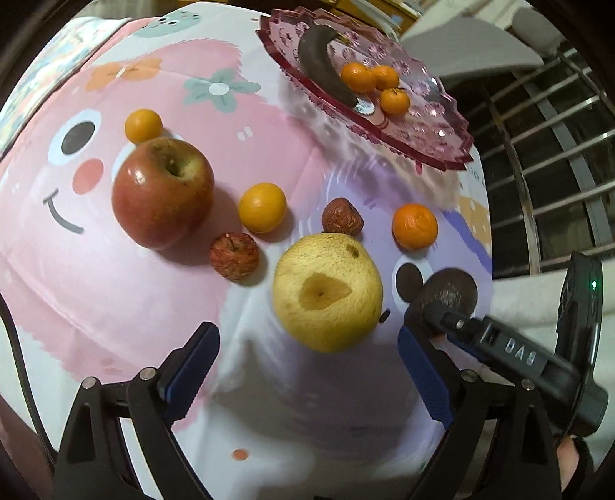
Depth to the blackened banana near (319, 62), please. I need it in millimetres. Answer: 182 millimetres, roughly.
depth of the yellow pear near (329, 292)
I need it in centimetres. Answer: The camera is 12.6 centimetres from the yellow pear near (329, 292).
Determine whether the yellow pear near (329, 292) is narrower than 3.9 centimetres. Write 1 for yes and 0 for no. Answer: 0
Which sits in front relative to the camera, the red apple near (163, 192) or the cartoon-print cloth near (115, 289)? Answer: The red apple, by the look of it.
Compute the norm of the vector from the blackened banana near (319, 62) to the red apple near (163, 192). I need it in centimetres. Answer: 21.1 centimetres
